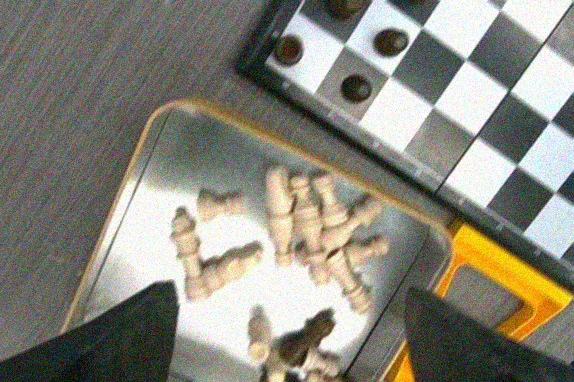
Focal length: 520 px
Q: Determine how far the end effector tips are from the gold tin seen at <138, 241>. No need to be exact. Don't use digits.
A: Twenty-one centimetres.
